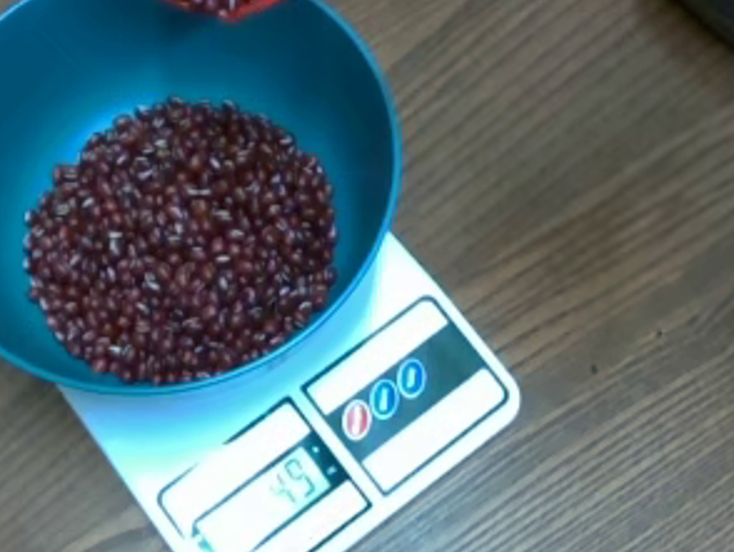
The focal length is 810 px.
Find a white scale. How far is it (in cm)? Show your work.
Position in the image: (270, 460)
Edges: (148, 513), (449, 298)
Size in the image = sqrt((449 - 148)**2 + (513 - 298)**2) = 370 px
Real size ~ 15.3 cm
Distance = focal length * real size / size in the image = 810 * 15.3 / 370 = 33.5 cm
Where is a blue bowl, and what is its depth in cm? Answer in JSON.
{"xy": [93, 48], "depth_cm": 32.3}
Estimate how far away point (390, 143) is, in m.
0.27
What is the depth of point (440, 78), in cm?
39.6
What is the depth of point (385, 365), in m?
0.34
